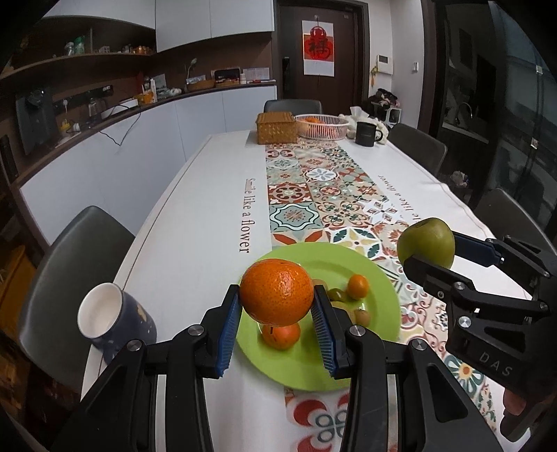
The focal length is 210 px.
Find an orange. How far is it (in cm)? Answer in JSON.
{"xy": [275, 288], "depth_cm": 10.0}
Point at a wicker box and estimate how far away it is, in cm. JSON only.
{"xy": [275, 126], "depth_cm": 74.8}
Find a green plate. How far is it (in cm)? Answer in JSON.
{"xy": [296, 368], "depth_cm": 20.0}
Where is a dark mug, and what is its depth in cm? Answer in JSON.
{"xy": [366, 130], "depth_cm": 74.6}
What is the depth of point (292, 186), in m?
0.522
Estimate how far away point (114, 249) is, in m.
0.368
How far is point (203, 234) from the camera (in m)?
0.398
